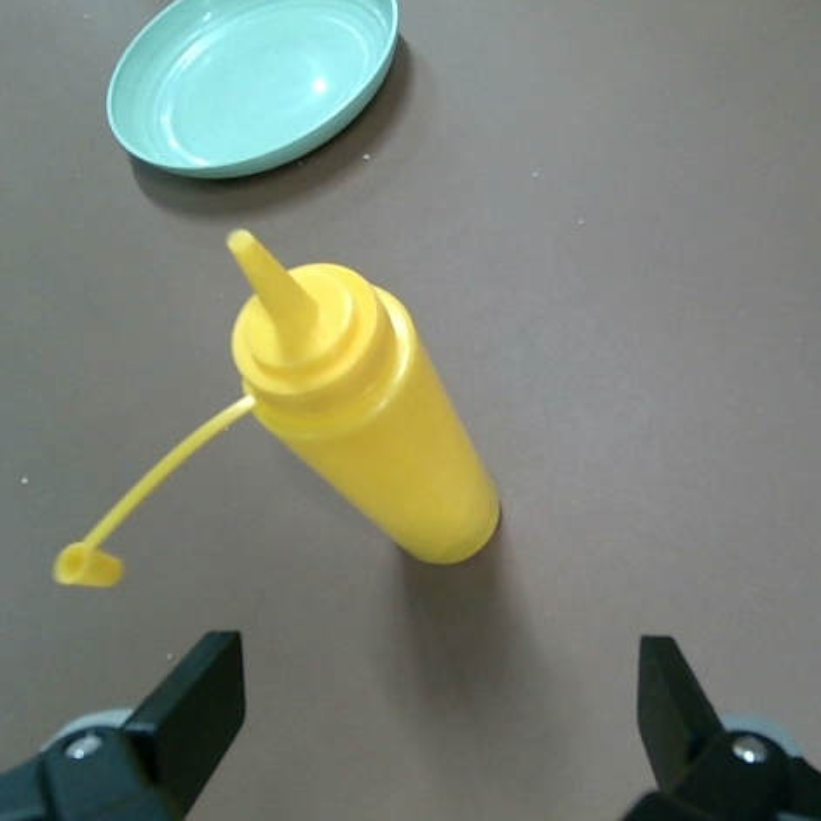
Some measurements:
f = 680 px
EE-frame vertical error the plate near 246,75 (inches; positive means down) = -10
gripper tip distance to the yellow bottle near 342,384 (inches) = 3
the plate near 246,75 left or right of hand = left
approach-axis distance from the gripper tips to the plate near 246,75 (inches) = 12
